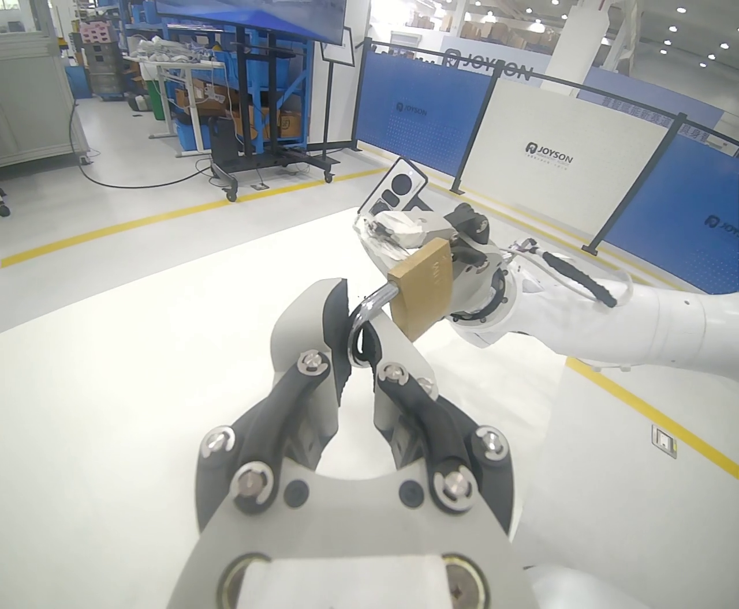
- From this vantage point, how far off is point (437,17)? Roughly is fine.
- 2.9 meters
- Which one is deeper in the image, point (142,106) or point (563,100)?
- point (142,106)
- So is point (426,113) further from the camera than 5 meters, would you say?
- nope
